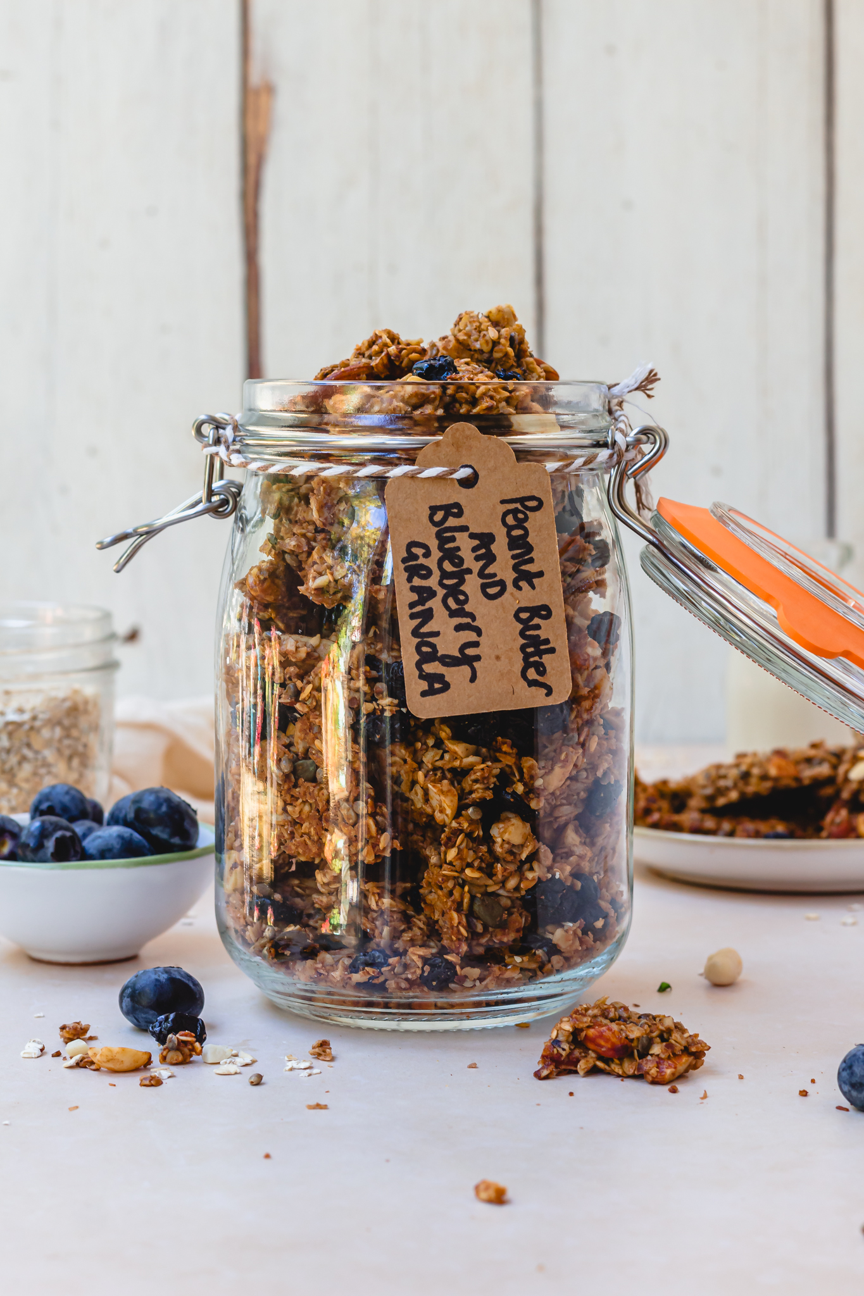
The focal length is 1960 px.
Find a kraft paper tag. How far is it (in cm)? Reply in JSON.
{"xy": [478, 581], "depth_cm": 45.1}
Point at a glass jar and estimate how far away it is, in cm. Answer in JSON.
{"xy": [387, 781], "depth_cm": 44.7}
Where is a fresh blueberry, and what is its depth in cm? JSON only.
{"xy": [157, 819], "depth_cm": 52.0}
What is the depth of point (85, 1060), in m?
0.447
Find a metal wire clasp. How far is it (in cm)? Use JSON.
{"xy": [196, 504], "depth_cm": 48.7}
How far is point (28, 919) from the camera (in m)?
0.509
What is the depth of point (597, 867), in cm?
46.3
